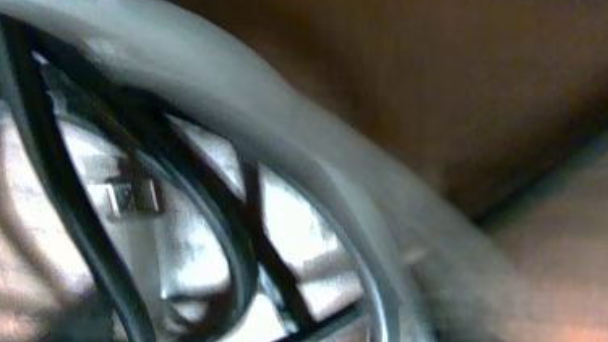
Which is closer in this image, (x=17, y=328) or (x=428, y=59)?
(x=428, y=59)

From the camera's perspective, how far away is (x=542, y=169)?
86mm

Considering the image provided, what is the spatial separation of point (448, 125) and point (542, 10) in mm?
20

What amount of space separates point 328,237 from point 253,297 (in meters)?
0.018

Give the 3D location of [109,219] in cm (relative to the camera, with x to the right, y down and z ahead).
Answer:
(-3.4, 0.9, 9.0)

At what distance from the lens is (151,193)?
87 mm

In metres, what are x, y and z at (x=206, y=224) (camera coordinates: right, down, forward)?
(-0.017, 0.009, 0.089)

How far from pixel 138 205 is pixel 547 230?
69 millimetres

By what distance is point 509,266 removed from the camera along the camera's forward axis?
0.314 feet

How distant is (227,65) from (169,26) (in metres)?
0.010

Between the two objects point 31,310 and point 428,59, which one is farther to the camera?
point 31,310

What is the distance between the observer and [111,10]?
0.232 ft

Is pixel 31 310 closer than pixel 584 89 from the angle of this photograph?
No

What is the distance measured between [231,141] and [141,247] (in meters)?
0.028

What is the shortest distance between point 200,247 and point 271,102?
0.031 meters

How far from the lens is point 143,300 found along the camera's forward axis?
0.092 m

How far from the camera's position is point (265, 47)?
0.076 m

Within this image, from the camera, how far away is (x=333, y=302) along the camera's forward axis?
0.099 metres

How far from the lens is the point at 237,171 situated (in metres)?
0.086

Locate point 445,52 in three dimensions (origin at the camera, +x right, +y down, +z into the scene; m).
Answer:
(0.020, -0.017, 0.076)

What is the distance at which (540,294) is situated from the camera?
9.9 centimetres
